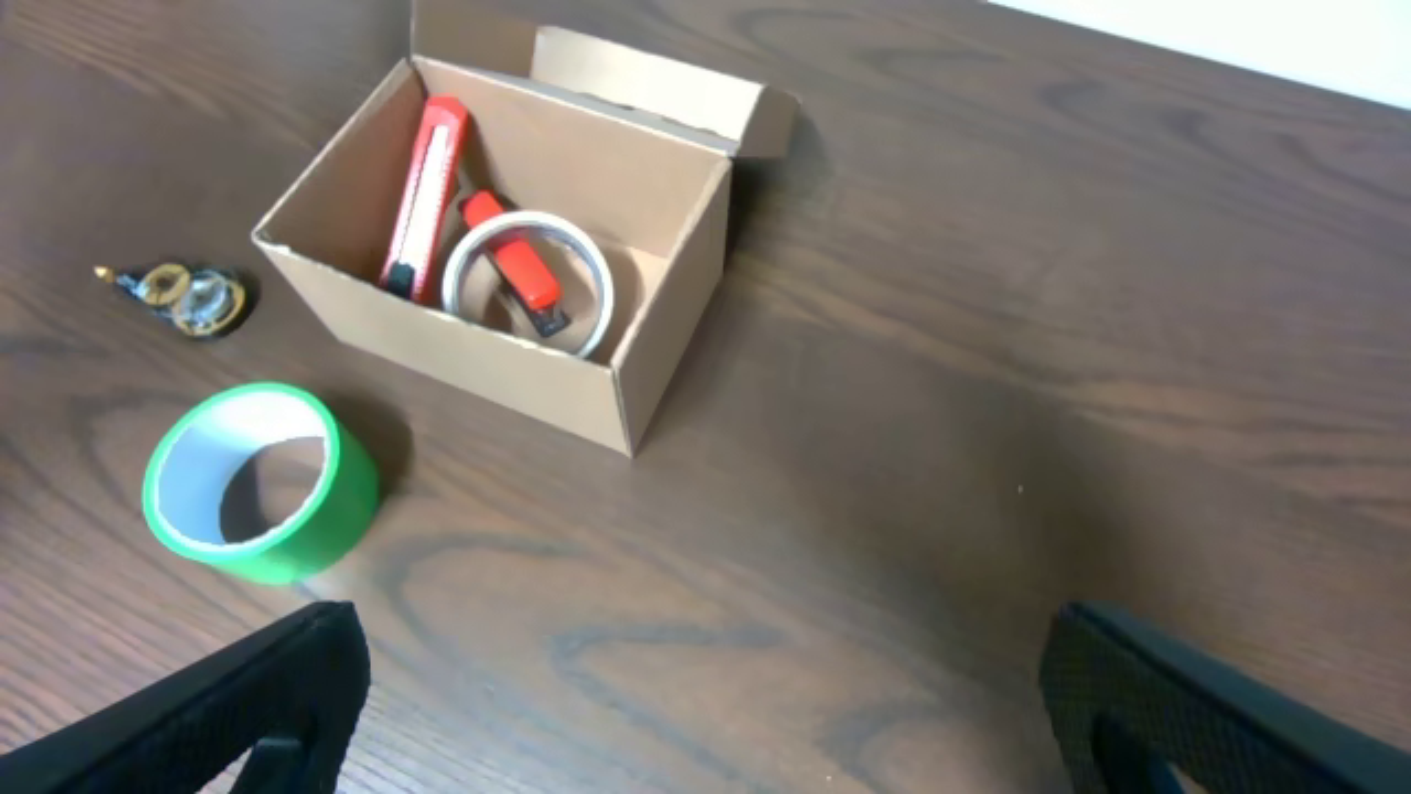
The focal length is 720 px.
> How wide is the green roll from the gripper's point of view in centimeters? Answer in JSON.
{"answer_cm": 10.0}
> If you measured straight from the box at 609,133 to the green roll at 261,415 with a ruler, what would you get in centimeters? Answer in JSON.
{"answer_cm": 23.4}
